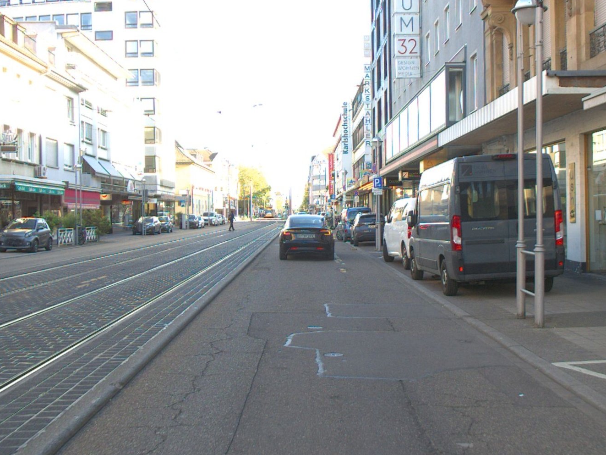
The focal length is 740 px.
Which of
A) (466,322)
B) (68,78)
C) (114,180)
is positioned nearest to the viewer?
(466,322)

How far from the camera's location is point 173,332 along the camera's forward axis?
29.8 ft

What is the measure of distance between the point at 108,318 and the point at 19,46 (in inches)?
1552

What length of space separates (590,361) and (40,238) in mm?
30963

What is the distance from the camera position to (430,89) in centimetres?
3237

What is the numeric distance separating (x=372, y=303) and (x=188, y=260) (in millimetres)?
11736

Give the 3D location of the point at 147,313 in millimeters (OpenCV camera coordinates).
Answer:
(-2230, 1179, 10652)

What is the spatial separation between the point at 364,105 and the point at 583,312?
2226 inches

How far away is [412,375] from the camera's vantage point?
717 cm

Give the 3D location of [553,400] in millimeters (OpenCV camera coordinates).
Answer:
(2102, 1382, 6192)

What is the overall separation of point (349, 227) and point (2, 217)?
1919 cm

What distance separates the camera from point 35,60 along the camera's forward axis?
147ft

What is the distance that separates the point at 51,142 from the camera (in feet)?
162

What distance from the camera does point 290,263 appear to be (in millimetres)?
22393

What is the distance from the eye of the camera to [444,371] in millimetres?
7236

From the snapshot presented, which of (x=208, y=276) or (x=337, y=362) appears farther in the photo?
(x=208, y=276)

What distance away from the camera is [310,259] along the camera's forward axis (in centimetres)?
2384

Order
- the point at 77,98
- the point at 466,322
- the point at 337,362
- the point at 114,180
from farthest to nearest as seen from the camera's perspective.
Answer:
the point at 114,180 > the point at 77,98 > the point at 466,322 > the point at 337,362

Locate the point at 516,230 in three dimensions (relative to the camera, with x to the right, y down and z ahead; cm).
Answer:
(379, 6, 1303)

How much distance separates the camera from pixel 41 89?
1856 inches

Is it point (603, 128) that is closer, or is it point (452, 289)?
point (452, 289)

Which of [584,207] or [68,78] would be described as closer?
[584,207]

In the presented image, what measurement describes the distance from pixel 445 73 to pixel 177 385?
24074mm
